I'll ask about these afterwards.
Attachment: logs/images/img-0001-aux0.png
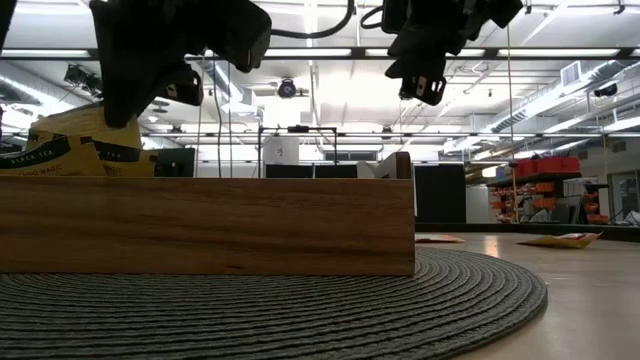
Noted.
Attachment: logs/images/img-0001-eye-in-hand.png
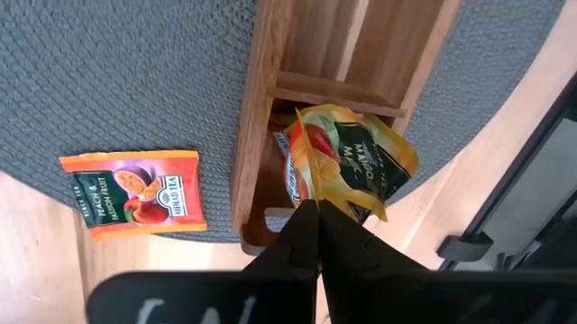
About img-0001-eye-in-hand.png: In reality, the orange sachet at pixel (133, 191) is 7.4 cm wide.
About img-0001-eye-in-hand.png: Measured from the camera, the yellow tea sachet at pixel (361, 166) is 13.2 cm away.
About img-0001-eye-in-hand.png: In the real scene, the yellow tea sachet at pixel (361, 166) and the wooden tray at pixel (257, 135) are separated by 5.0 cm, point to point.
